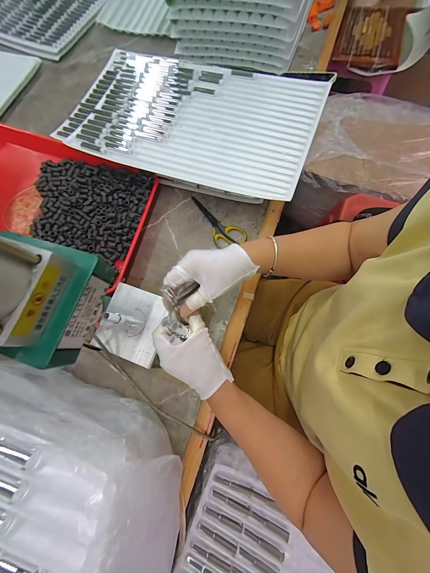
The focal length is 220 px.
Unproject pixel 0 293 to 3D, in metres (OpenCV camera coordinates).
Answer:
(-0.140, 0.004, 0.142)

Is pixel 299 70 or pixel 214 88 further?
pixel 299 70

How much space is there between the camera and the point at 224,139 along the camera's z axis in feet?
1.494

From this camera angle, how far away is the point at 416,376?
0.165 meters

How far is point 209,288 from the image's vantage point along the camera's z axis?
0.941ft

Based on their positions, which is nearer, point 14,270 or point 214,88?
point 14,270

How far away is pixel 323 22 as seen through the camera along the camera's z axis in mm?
640

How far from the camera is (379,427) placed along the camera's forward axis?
0.177m

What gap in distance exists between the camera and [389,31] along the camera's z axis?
2.886ft

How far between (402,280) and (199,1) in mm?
755

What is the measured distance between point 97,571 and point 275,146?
0.653m

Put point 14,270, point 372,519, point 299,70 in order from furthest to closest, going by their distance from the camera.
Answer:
1. point 299,70
2. point 372,519
3. point 14,270

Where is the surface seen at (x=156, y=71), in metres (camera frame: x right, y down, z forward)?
(-0.141, -0.521, 0.526)

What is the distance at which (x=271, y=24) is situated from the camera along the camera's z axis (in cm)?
50.4

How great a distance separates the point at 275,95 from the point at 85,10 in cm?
76.6

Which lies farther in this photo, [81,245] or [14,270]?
[81,245]

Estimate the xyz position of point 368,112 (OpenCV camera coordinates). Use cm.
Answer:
(56.4, -64.0, 80.1)

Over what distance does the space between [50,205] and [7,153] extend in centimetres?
17.9

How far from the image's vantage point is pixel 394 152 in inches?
29.44

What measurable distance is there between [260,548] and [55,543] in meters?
0.380

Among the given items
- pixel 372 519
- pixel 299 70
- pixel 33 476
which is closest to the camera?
pixel 372 519

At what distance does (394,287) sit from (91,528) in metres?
0.393

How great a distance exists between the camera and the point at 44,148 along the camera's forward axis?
19.28 inches
